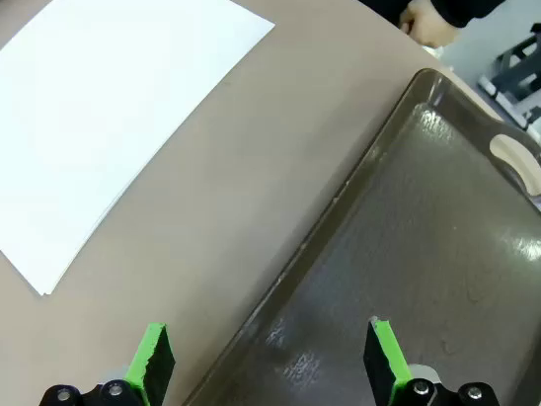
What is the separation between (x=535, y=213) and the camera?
296 mm

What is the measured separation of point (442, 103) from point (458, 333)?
0.667ft

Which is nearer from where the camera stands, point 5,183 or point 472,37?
point 5,183

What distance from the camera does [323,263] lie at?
24.9 centimetres

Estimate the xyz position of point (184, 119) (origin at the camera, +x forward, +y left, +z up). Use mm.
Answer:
(259, 65, 64)

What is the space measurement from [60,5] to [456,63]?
1.839 metres

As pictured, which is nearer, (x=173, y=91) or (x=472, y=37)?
(x=173, y=91)

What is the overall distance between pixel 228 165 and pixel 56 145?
0.137m

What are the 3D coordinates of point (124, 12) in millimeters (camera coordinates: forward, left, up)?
(277, 133, 178)

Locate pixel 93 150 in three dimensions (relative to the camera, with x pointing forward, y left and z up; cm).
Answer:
(24.3, 13.3, 4.1)

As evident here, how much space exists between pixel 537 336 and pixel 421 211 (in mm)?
192

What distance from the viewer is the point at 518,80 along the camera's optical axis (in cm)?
147.6

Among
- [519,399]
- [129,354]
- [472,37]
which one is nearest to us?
[129,354]

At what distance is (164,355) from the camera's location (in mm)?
118

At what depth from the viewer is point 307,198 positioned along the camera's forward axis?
0.842ft

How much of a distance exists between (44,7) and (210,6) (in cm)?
17.4

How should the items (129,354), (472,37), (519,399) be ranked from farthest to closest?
(472,37) > (519,399) > (129,354)

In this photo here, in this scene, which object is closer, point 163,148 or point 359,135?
point 163,148

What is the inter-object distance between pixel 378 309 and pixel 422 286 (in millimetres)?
42

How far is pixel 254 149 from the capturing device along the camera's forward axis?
261 mm

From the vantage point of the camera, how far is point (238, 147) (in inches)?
10.21

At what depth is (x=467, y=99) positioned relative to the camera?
0.284m

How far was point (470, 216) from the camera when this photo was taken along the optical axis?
278mm
